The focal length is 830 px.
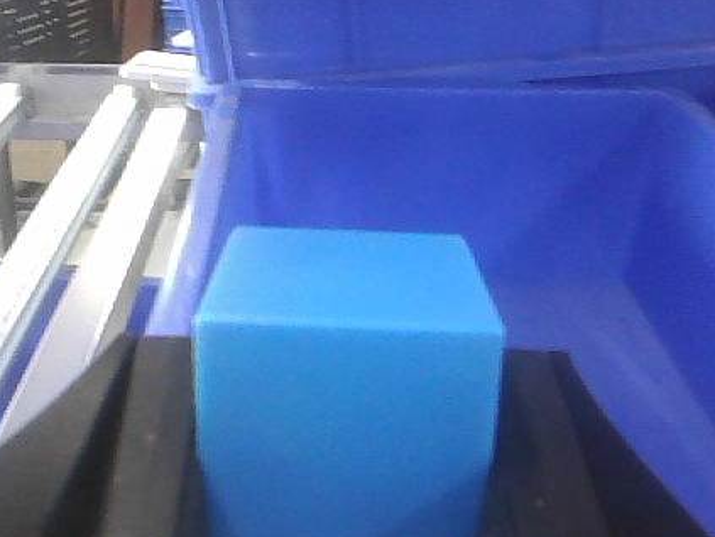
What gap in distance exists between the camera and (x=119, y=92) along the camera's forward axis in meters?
1.042

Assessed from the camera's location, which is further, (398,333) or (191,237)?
(191,237)

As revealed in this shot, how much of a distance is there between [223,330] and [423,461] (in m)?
0.030

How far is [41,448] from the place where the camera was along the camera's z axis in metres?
0.088

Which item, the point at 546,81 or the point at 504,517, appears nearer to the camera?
the point at 504,517

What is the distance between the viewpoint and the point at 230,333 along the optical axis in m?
0.096

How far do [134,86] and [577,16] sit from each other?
610 mm

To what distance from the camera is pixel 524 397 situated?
0.347ft

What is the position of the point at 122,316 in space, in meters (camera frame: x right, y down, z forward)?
(-0.179, 0.037, 0.633)

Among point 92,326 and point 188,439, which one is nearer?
point 188,439

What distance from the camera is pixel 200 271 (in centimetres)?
39.2

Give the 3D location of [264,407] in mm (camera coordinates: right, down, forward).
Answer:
(-11, 17, 100)

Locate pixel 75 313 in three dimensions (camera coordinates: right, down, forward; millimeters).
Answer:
(-210, 33, 617)

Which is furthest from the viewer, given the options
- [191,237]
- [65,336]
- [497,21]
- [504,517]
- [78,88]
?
[78,88]

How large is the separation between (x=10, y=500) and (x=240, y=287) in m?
0.037

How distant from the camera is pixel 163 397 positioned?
4.09 inches

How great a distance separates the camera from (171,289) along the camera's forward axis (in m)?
0.369

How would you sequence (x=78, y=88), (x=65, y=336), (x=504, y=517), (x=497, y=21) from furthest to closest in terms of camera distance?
(x=78, y=88) → (x=497, y=21) → (x=65, y=336) → (x=504, y=517)

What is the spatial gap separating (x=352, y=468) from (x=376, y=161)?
0.559 metres

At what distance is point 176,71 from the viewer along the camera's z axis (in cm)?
100.4

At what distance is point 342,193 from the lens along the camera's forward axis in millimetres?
664

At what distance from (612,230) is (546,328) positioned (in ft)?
0.332

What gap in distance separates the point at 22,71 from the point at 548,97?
73.0 centimetres
